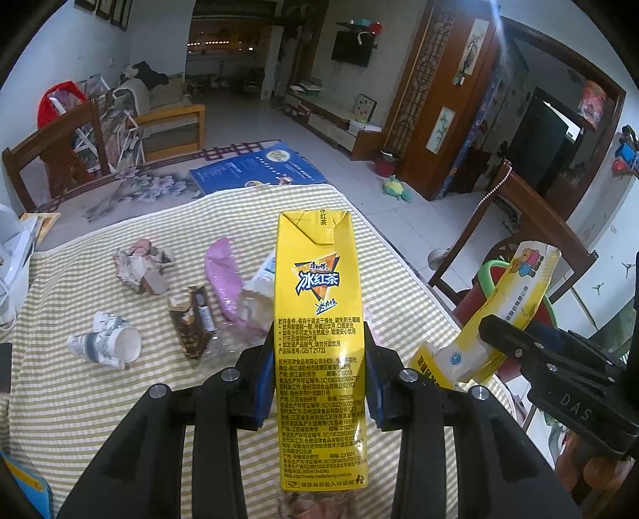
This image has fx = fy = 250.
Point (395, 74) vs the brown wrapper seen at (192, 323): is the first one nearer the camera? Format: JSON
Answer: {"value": false}
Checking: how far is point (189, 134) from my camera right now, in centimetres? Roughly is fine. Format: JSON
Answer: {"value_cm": 154}
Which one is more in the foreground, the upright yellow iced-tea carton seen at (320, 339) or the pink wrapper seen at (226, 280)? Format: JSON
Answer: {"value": "upright yellow iced-tea carton"}
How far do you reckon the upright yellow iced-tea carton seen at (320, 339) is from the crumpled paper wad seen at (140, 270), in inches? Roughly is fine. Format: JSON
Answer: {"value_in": 10}
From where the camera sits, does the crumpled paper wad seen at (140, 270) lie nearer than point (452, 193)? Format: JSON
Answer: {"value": true}
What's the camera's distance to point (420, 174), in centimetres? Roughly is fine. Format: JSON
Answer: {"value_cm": 218}
